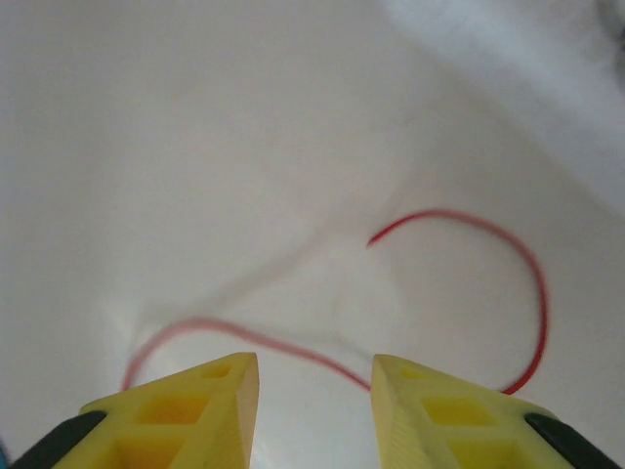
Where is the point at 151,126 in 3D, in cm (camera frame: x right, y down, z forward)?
(-10.1, -6.9, 24.3)

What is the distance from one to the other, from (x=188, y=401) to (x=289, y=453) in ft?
0.546

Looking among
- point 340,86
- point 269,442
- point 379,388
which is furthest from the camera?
point 340,86

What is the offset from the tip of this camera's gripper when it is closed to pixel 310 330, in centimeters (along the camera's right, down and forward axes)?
(-0.2, 2.1, 12.5)

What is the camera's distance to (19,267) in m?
0.239

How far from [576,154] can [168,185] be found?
9.37 inches

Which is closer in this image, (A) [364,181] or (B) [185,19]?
(A) [364,181]

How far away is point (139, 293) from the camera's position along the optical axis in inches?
9.07

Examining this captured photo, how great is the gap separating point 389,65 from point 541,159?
10.5 cm

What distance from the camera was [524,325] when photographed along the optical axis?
209 mm

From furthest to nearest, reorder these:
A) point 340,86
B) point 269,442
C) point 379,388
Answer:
point 340,86
point 269,442
point 379,388

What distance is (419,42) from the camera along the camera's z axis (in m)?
0.233

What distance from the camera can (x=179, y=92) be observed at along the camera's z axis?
0.244 meters

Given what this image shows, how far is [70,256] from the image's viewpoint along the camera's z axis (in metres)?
0.237

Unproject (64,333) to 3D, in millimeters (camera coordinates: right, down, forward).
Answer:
(-150, 60, 232)

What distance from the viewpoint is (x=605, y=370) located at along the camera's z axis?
0.202 meters

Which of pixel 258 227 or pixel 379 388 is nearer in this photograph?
pixel 379 388

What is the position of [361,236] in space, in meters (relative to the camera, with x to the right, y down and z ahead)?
(0.030, 0.001, 0.222)

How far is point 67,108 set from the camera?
0.819 feet

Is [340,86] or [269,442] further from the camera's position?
[340,86]

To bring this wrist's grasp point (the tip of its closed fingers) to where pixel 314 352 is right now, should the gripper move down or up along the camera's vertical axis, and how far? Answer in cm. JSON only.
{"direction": "down", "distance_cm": 3.3}

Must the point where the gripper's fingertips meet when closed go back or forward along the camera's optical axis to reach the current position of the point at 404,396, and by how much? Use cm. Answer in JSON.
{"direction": "back", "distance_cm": 2.4}

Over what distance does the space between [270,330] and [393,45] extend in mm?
187

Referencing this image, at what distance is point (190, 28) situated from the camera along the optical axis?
0.816 feet

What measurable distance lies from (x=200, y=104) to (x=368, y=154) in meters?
0.111

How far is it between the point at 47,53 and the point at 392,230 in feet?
0.842

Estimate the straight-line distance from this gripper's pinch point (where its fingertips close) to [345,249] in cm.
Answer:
13.2
